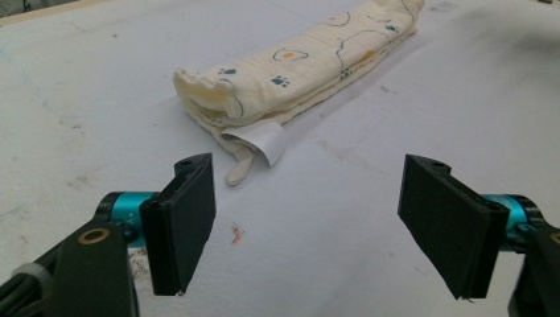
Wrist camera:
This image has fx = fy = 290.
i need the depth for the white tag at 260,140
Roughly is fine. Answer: 0.19 metres
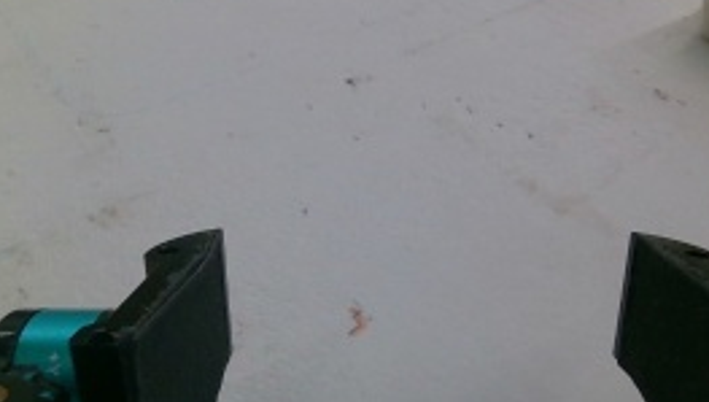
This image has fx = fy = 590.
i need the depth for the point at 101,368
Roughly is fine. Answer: 0.07 metres
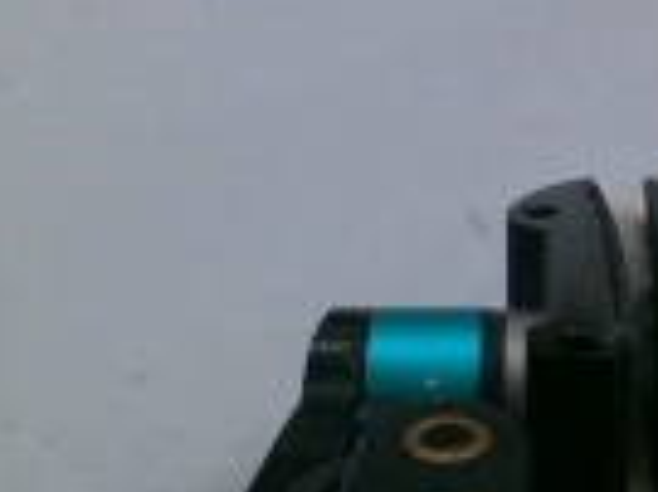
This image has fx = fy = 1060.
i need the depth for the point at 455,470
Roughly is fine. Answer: 0.07 metres
